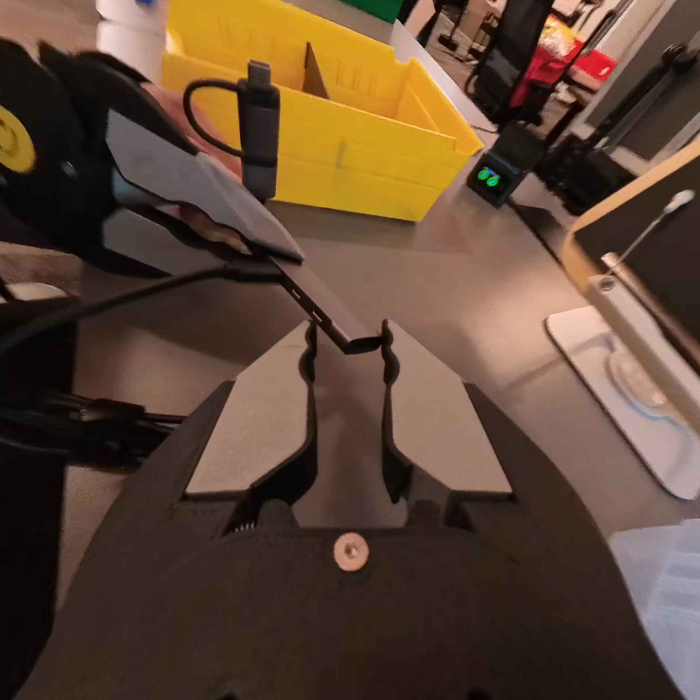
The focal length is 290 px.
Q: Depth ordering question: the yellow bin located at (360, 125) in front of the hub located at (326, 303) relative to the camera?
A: no
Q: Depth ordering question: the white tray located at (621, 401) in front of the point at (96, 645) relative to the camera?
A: no
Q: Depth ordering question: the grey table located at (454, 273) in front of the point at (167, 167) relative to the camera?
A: no
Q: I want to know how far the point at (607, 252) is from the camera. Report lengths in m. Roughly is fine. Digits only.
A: 0.28
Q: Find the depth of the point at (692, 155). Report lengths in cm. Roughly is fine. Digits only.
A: 25
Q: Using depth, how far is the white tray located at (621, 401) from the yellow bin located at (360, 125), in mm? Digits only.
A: 404
